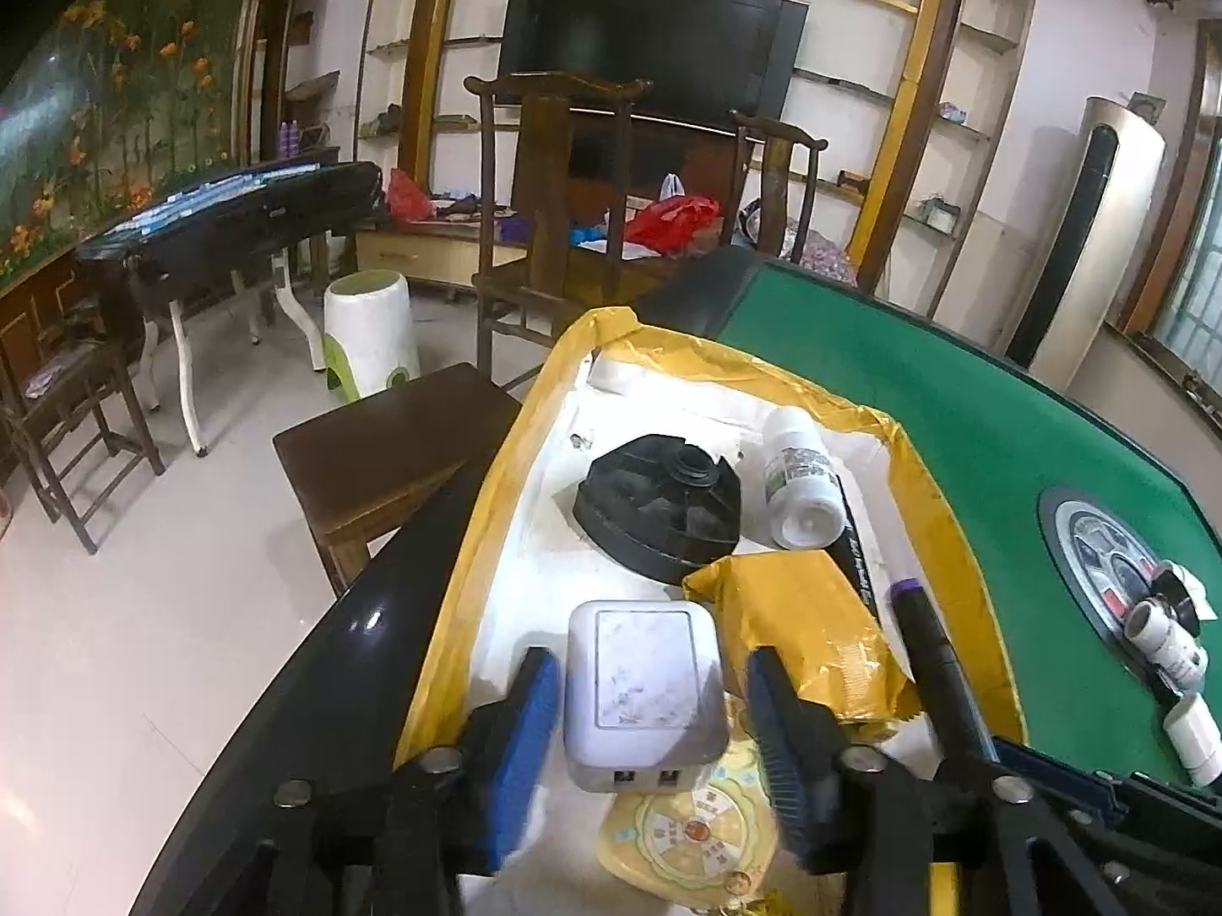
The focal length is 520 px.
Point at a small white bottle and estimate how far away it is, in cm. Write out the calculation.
Location: (804, 495)
Edge pixels: (765, 482), (833, 473)
Apparent size = √((833 − 765)² + (482 − 473)²) = 69 px
True size ≈ 2.9 cm
Depth = focal length × true size ÷ apparent size = 520 × 2.9 ÷ 69 = 21.9 cm
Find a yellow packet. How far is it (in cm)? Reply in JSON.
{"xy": [790, 602], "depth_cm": 15.8}
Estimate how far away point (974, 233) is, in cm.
161.1
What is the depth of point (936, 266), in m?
1.731
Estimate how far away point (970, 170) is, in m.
1.418
